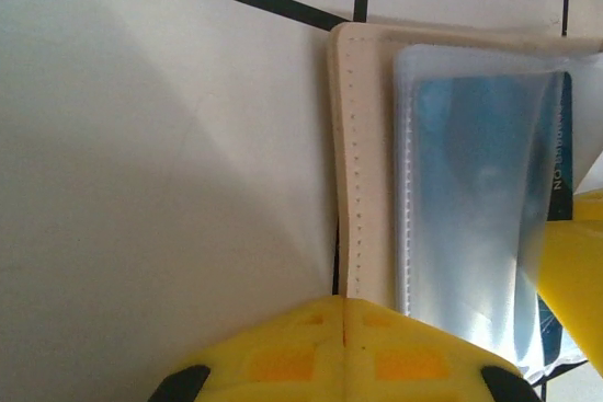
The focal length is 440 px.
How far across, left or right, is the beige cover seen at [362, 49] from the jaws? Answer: Right by 0.5 cm.
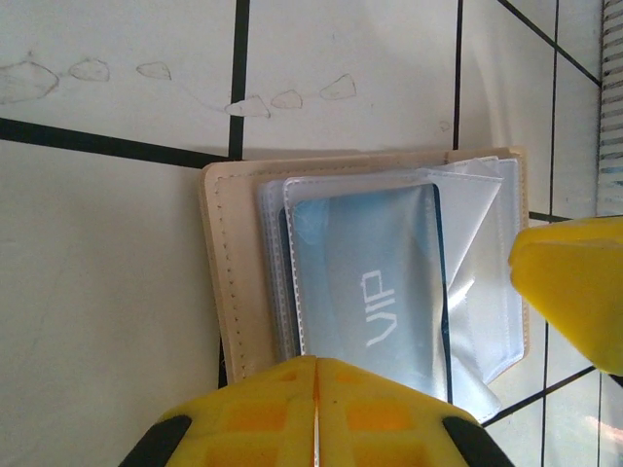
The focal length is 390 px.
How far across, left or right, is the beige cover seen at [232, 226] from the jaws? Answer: Left by 2.0 cm.
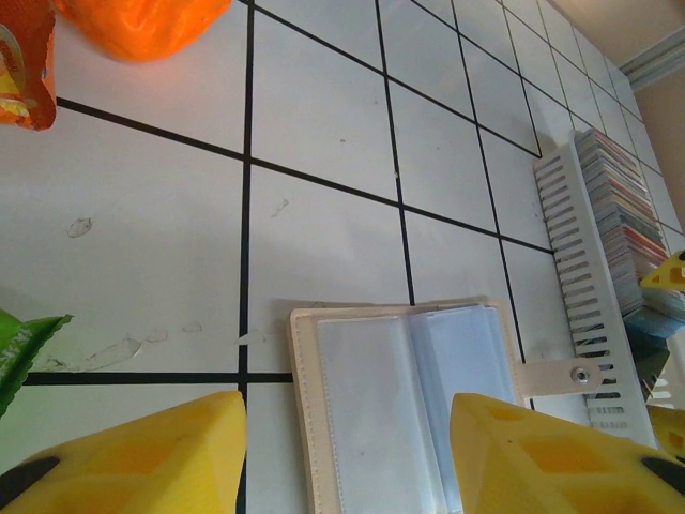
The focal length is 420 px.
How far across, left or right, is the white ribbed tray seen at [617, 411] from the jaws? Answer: Right by 18.9 cm.
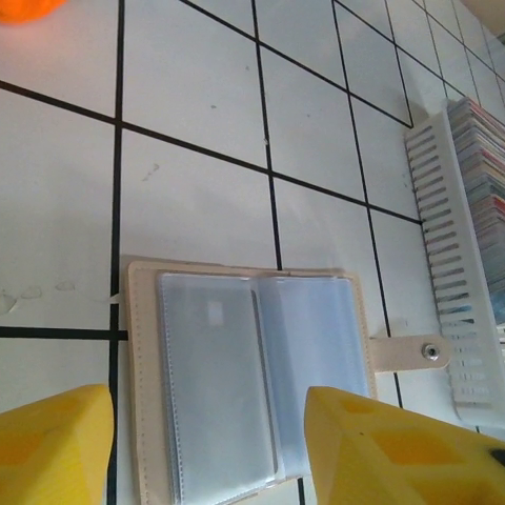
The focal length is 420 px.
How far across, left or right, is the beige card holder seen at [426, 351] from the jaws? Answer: Right by 14.0 cm.
